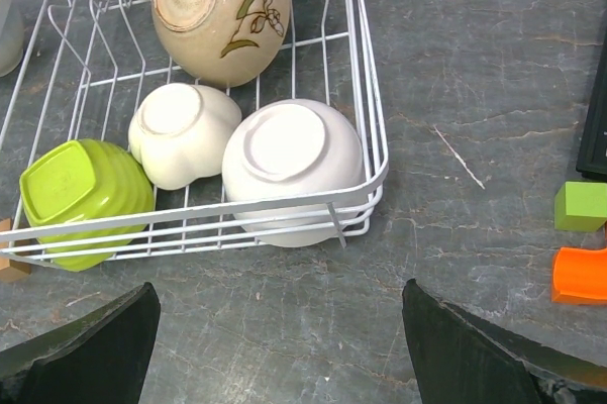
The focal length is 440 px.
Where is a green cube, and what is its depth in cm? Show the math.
Pixel: (581, 204)
Endpoints: (582, 182), (582, 230)
Size in pixels = 230 - 182 = 48 px
True size ≈ 3.2 cm
Depth = focal length · true size / size in pixels = 440 · 3.2 / 48 = 29.3 cm
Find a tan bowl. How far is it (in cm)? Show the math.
Pixel: (221, 35)
Endpoints: (162, 43), (282, 43)
Size in pixels = 282 - 162 = 120 px
True size ≈ 9.7 cm
Depth = focal length · true size / size in pixels = 440 · 9.7 / 120 = 35.6 cm
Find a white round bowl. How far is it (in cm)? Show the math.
Pixel: (186, 120)
Endpoints: (159, 188), (200, 85)
Size in pixels = √((200 - 159)² + (188 - 85)²) = 111 px
True size ≈ 8.8 cm
Depth = focal length · true size / size in pixels = 440 · 8.8 / 111 = 34.9 cm
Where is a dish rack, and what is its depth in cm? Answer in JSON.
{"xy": [117, 32], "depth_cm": 50.1}
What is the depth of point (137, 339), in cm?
12.7
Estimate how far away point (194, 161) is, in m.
0.341
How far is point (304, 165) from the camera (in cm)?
27.6
